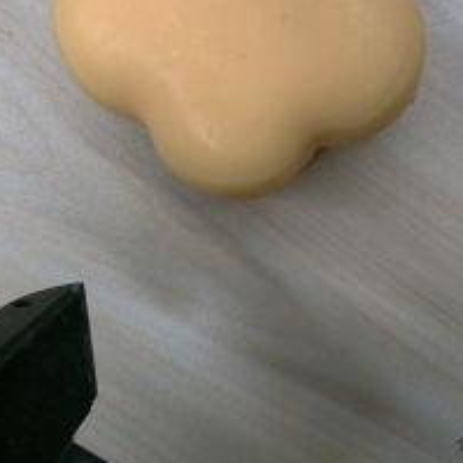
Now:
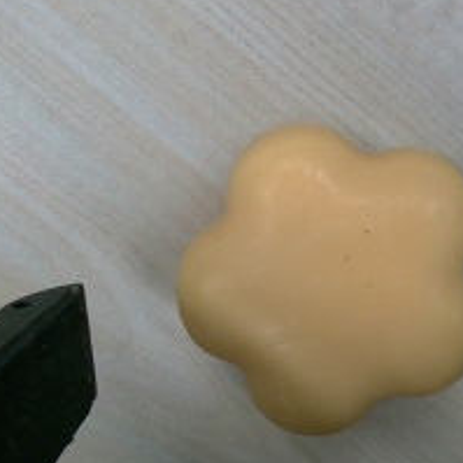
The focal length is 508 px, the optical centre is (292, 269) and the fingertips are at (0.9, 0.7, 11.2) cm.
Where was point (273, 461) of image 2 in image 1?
[231, 290]
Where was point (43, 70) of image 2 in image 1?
out of view
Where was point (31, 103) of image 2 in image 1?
out of view
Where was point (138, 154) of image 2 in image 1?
out of view
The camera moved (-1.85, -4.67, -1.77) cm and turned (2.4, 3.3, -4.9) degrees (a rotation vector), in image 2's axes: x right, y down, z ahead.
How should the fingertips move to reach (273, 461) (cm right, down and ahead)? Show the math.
Match in image 1: (231, 290)
Lens distortion: small
Without the rotation = (231, 290) rotated by (-2.4, -3.3, 4.9) degrees = (198, 305)
Disparity in y = 305 - 461 = -156 px
Pixels from centre = 305 - 269 = 36 px
Depth = (focal length * move down - pixels from centre * move ahead) / disparity = (508 * (-4.67) - 36 * (-1.77)) / (-156) = (-2372.36 - (-63.72)) / (-156) = -2308.64 / (-156) = 14.8 cm
Right of the camera = (x - centre x) * depth / focal length = (273 - 292) * 14.8 / 508 = -0.6 cm
Down from the camera = (y - centre y) * depth / focal length = (461 - 269) * 14.8 / 508 = 5.6 cm
Offset = (right, down, depth) - fingertips = (-0.6, 5.6, 14.8) - (0.9, 0.7, 11.2) = (-1.5, 4.9, 3.6) cm
Between the fingers? no
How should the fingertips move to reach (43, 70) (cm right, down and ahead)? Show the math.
Match in image 1: out of view, so can't triangulate
Depth ~ 12.5 cm
Right of the camera = (x - centre x) * depth / focal length = (43 - 292) * 12.5 / 508 = -6.1 cm
Down from the camera = (y - centre y) * depth / focal length = (70 - 269) * 12.5 / 508 = -4.9 cm
Offset = (right, down, depth) - fingertips = (-6.1, -4.9, 12.5) - (0.9, 0.7, 11.2) = (-7.0, -5.6, 1.3) cm
Between the fingers? no
